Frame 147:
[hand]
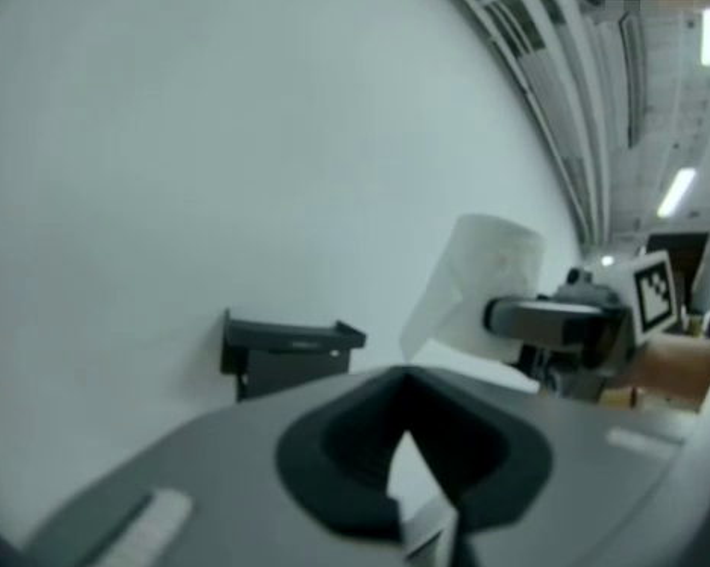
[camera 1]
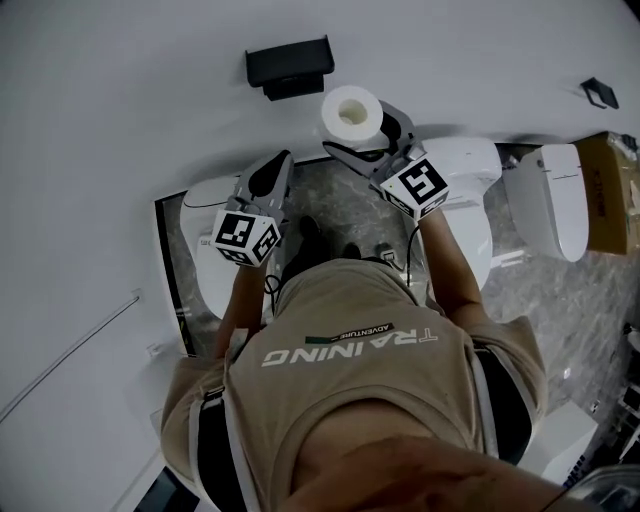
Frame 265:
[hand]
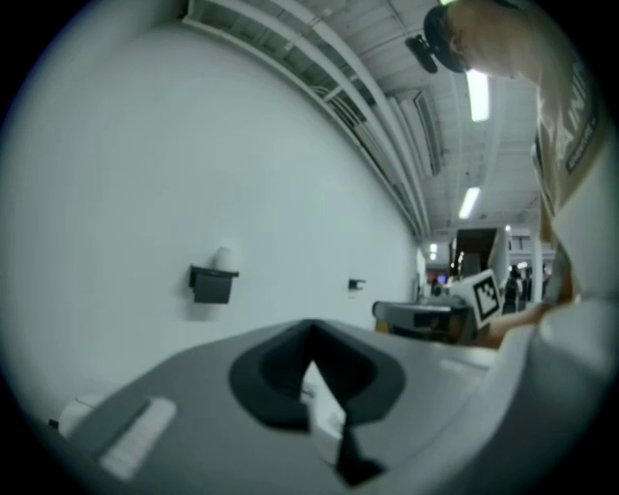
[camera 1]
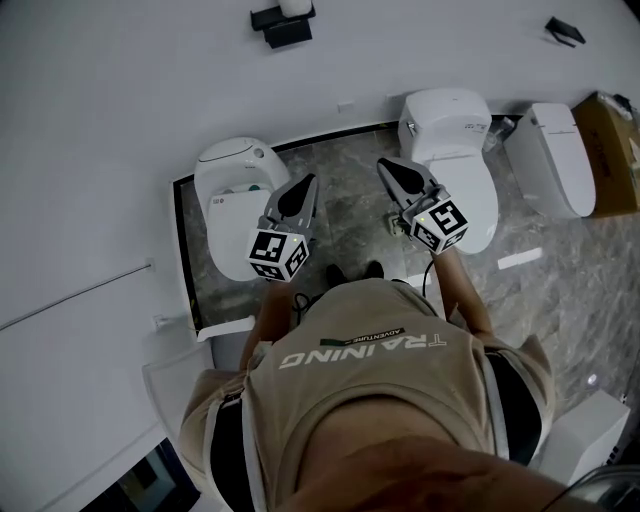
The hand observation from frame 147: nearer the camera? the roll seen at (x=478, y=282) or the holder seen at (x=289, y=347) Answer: roll
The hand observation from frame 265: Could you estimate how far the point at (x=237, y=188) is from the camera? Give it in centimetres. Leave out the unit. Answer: 59.8
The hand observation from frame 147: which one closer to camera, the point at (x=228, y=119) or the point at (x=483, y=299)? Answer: point at (x=483, y=299)
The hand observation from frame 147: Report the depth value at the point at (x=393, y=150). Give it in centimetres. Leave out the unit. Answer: 43.8
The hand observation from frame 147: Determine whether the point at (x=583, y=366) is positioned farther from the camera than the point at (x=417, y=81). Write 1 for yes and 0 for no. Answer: 0
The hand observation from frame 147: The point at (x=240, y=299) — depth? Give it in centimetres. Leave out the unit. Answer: 31.8
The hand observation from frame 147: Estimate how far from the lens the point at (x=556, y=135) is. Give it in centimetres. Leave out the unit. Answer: 114.5
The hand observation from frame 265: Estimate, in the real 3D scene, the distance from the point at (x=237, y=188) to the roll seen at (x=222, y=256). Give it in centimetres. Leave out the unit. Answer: 32.3
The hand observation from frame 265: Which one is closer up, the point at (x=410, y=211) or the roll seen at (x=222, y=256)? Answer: roll seen at (x=222, y=256)
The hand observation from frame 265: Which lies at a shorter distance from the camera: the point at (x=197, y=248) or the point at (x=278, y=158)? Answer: point at (x=197, y=248)
